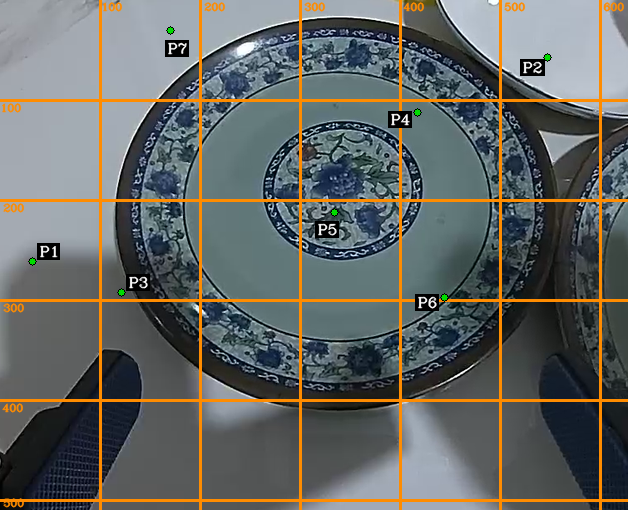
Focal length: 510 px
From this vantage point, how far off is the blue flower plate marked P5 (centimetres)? 23.0
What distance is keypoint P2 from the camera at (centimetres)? 26.9
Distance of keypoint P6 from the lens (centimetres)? 20.9
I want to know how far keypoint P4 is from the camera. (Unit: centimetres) 24.7
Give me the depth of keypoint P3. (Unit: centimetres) 22.6
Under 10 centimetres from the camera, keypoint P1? No
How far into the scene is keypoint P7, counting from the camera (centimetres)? 29.3
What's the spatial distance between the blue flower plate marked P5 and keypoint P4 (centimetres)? 7.0
